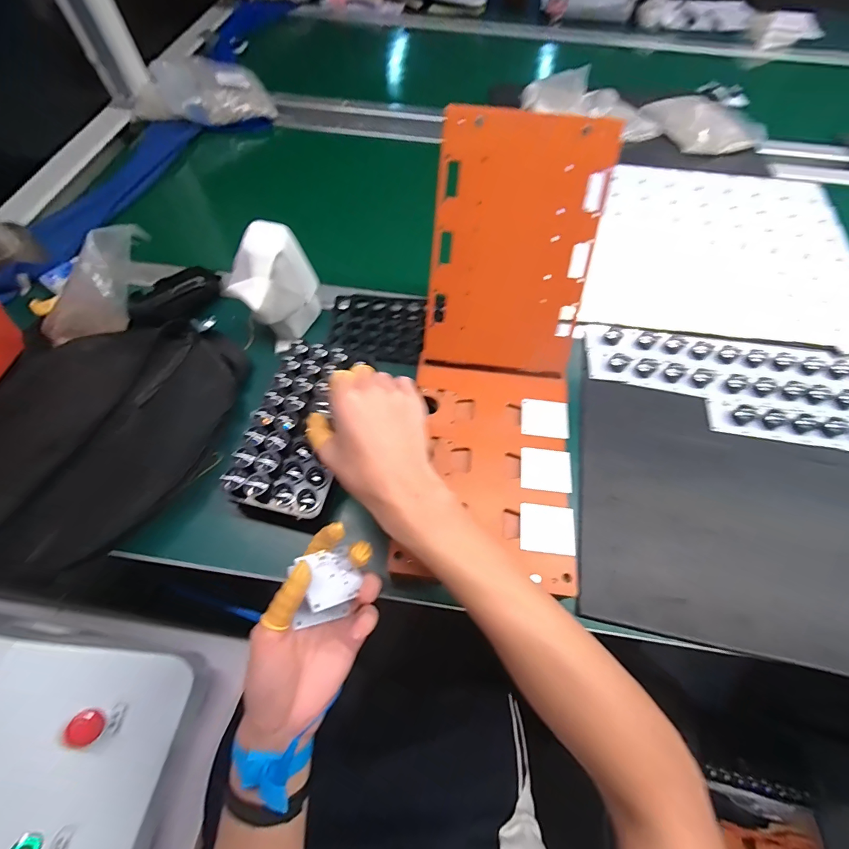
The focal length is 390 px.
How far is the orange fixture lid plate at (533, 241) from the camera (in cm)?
39.8
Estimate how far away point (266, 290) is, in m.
0.437
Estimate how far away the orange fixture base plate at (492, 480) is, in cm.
40.9
